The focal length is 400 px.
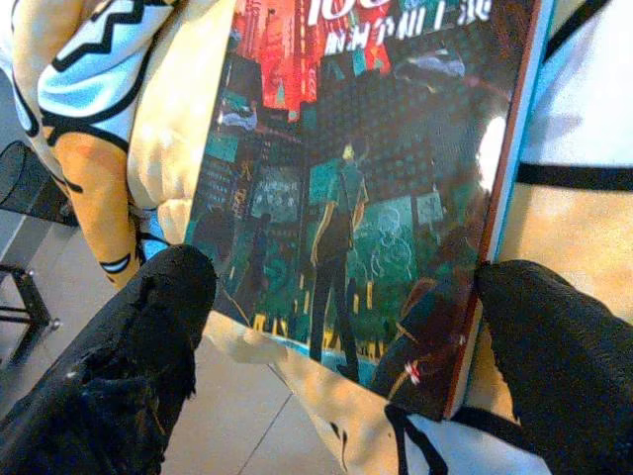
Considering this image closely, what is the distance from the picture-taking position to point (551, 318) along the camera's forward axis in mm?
73

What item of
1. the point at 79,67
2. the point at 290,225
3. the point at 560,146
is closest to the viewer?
the point at 560,146

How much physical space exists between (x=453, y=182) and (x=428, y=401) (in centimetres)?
6.3

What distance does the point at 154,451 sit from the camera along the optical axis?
0.212 feet

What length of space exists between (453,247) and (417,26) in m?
0.073

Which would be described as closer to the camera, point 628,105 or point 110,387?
point 110,387

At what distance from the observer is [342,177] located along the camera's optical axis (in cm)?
14.5

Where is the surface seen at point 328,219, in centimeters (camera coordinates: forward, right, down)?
(14.7, 0.5, -0.5)

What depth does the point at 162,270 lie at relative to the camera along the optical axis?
0.279 ft

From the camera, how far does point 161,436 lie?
67 millimetres

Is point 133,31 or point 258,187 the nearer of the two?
point 258,187

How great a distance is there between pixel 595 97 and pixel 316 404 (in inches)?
6.04

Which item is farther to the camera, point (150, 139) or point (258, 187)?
point (150, 139)

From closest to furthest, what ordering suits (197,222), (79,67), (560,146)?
(560,146), (197,222), (79,67)

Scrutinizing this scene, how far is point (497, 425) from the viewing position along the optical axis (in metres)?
0.113

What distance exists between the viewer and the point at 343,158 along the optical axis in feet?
0.478

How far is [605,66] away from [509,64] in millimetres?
22

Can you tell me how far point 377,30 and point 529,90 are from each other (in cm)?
6.0

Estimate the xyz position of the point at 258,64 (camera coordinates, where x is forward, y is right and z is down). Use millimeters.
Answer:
(186, -25, -78)

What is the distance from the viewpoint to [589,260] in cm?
10.1

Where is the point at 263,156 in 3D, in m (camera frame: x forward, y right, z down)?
(0.177, -0.022, -0.034)

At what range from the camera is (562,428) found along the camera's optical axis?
0.066 meters

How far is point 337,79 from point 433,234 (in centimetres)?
7.3
